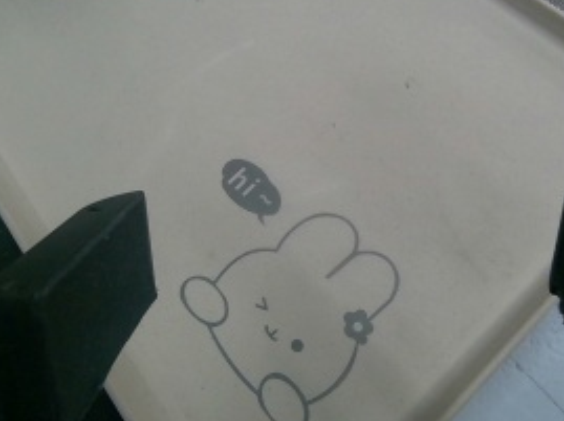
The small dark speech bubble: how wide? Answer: approx. 1.7 cm
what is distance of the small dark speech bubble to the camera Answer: approx. 19.7 cm
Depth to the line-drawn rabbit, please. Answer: approx. 17.0 cm
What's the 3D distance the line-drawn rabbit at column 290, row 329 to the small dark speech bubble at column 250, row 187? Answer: approx. 6.2 cm
